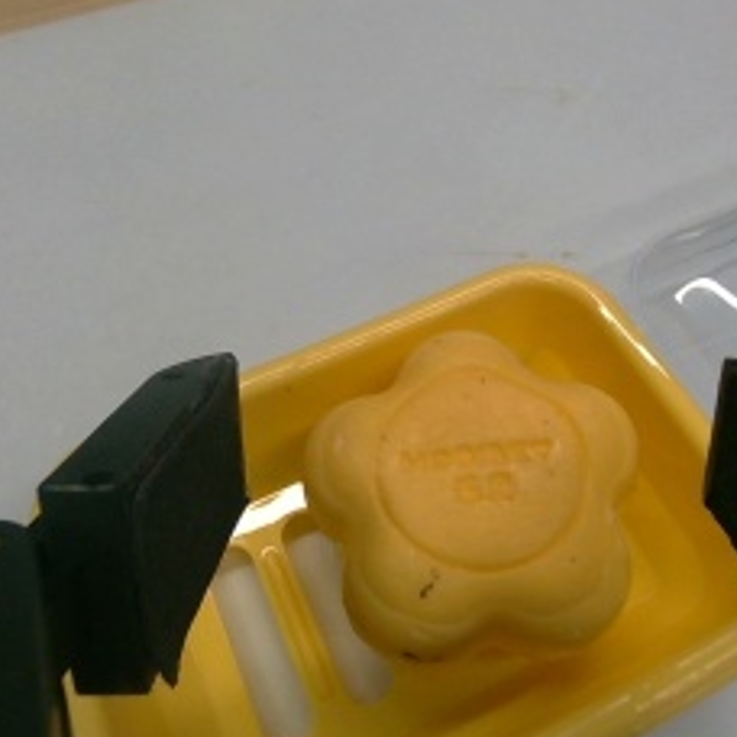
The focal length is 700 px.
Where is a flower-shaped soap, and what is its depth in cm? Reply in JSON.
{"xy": [470, 467], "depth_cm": 12.4}
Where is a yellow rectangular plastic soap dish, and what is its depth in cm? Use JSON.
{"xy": [286, 686], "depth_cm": 14.3}
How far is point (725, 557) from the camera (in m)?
0.134
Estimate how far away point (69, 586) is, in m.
0.066
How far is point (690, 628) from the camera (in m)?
0.127
